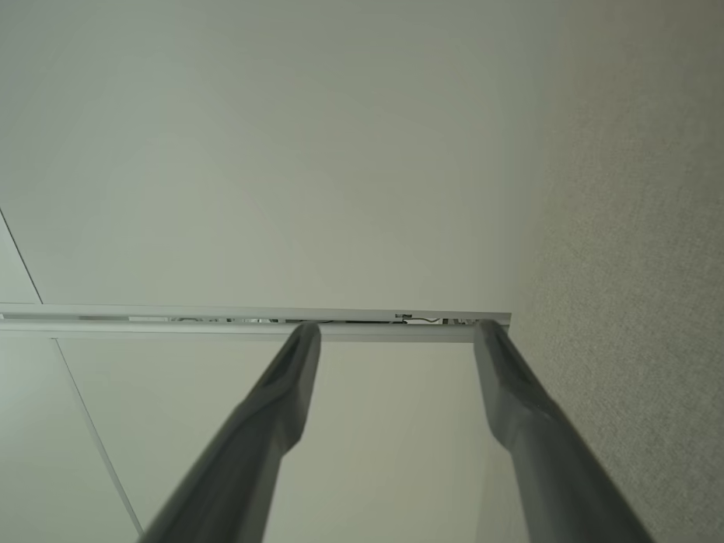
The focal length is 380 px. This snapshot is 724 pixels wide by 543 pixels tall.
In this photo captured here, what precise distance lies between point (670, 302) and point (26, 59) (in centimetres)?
88.5

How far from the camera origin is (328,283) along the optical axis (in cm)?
75.8

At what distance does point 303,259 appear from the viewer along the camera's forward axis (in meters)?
0.742

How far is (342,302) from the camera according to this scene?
30.40 inches

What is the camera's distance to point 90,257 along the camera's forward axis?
758 mm

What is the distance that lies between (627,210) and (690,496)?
0.462ft

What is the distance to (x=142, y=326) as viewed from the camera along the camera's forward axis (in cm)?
80.1

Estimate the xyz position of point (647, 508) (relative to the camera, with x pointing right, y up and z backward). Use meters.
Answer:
(0.137, -0.114, -0.163)

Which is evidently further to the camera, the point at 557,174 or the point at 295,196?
the point at 295,196

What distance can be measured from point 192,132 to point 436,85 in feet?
1.334

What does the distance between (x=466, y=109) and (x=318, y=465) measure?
2.750 ft

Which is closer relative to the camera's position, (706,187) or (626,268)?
(706,187)

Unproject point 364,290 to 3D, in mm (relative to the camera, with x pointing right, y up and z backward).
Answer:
(4, -39, -761)

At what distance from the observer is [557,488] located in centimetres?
5.8

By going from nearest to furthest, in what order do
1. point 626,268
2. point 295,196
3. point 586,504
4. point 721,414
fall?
point 586,504, point 721,414, point 626,268, point 295,196

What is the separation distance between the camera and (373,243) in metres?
0.725

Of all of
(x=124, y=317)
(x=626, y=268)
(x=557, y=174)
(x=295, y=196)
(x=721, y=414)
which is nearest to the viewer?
(x=721, y=414)

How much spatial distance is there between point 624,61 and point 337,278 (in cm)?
59.4

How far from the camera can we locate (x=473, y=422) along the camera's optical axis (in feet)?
2.767

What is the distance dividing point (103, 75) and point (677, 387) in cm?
81.3

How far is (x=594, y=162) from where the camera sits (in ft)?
0.770

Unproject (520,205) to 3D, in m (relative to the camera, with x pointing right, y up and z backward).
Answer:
(0.284, 0.118, -0.678)

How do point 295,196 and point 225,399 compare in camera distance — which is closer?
point 295,196
